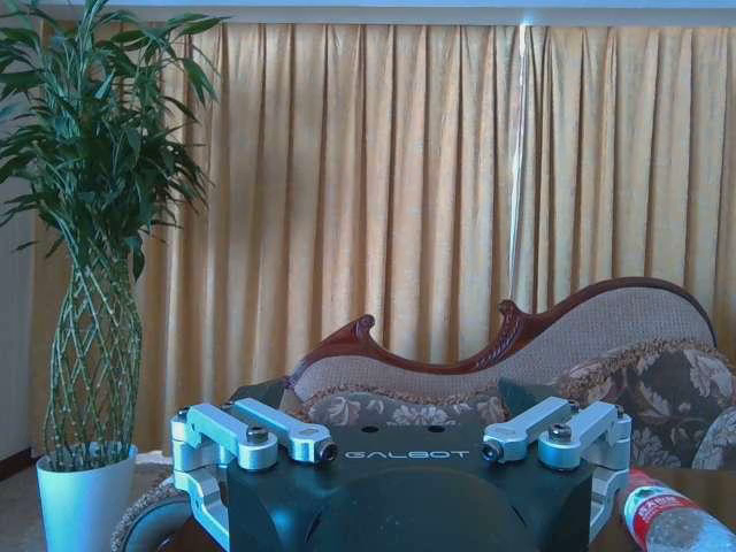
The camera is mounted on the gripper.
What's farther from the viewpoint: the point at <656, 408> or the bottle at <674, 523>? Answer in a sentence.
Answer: Of the point at <656, 408> and the bottle at <674, 523>, the one sitting further away is the point at <656, 408>.
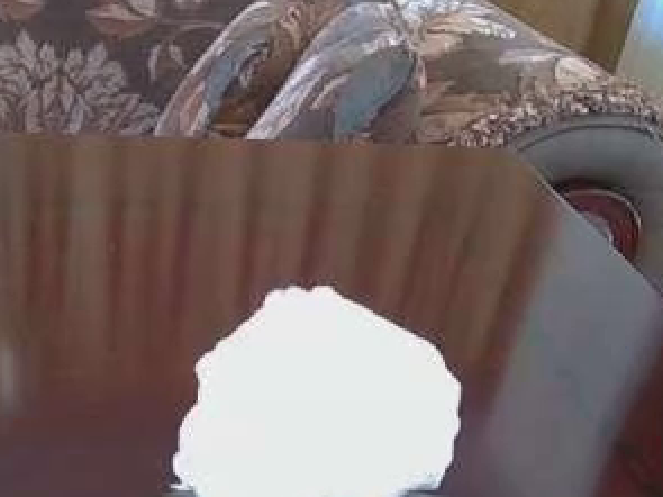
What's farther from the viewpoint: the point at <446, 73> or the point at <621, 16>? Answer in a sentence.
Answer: Of the point at <446, 73> and the point at <621, 16>, the one sitting further away is the point at <621, 16>.
